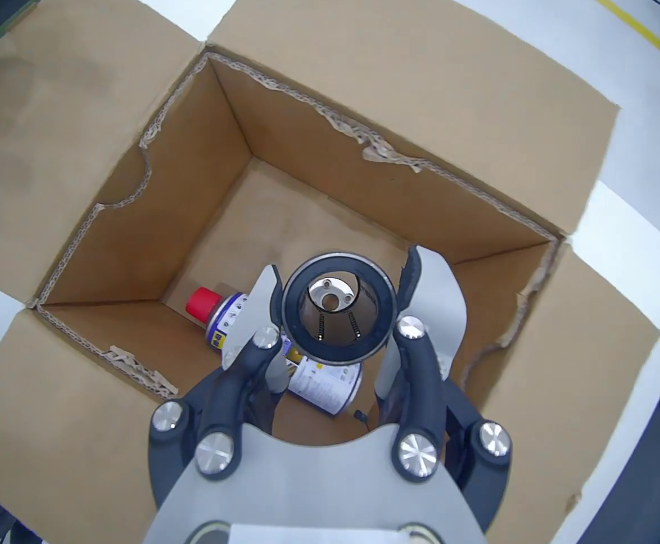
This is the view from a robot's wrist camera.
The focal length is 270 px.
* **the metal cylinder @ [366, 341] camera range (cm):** 10.8
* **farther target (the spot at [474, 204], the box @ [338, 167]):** box @ [338, 167]
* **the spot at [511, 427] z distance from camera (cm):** 17.5
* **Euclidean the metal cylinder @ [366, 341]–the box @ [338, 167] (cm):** 19.5
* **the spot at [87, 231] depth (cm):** 18.1
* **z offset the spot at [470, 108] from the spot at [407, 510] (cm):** 13.6
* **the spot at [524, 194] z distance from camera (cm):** 18.4
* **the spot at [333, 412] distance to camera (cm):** 26.0
